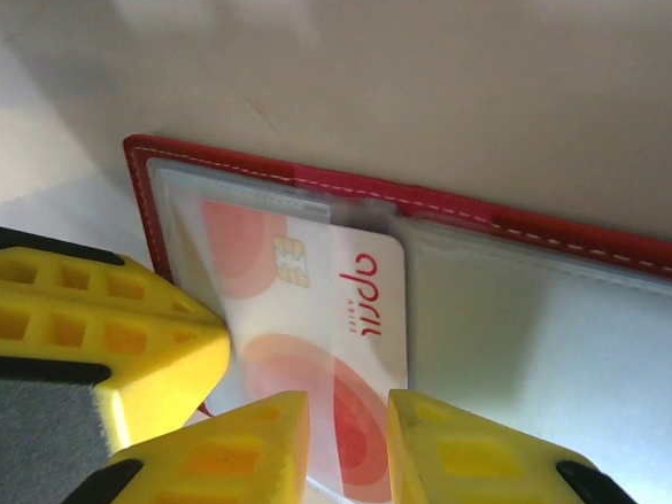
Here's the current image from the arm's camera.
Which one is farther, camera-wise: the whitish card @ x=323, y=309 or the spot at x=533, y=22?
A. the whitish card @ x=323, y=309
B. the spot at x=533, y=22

A

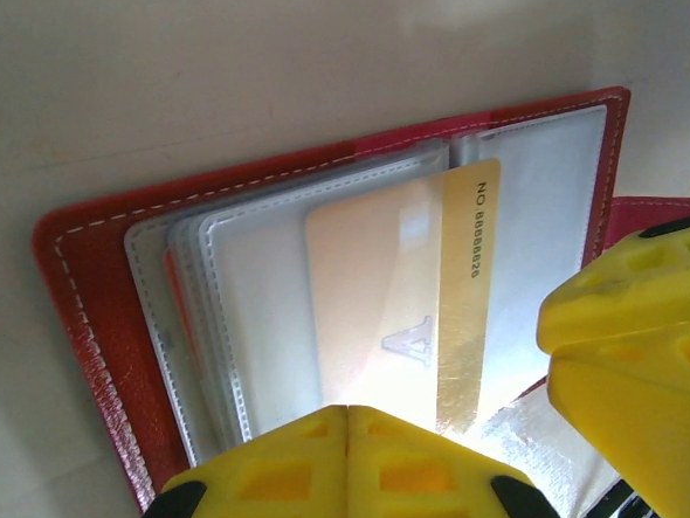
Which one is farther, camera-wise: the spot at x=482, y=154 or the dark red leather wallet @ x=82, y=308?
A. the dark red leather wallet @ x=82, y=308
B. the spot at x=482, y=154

B

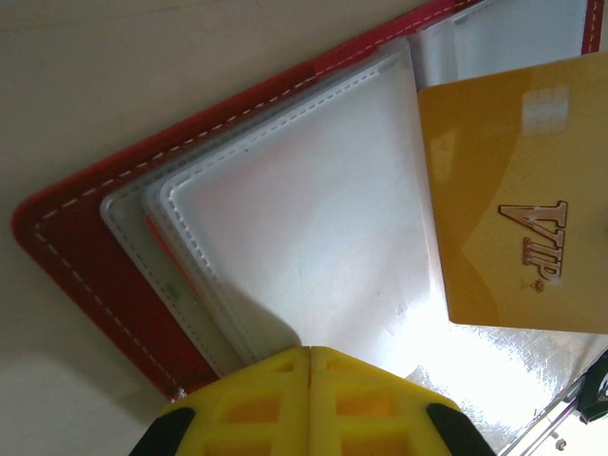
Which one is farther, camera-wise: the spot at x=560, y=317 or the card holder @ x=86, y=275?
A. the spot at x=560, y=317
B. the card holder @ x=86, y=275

A

